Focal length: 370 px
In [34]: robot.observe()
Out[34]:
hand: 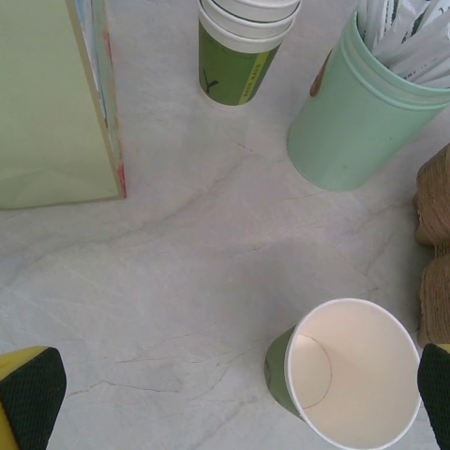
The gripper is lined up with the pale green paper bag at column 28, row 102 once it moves 4.8 in left and 1.7 in up.
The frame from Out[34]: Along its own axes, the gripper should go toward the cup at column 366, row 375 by 3.8 in right and 5.9 in down.
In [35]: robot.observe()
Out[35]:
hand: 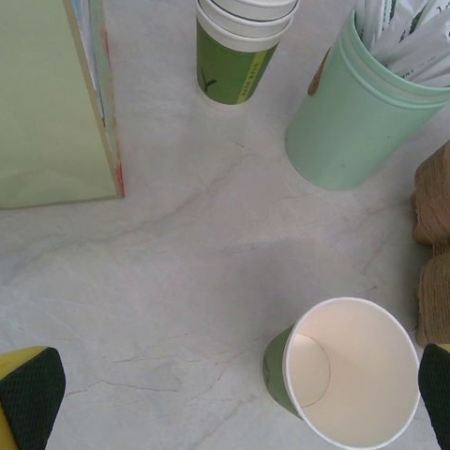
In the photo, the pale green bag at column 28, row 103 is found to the left of the gripper.
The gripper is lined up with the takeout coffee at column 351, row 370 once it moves 3.6 in right and 6.4 in down.
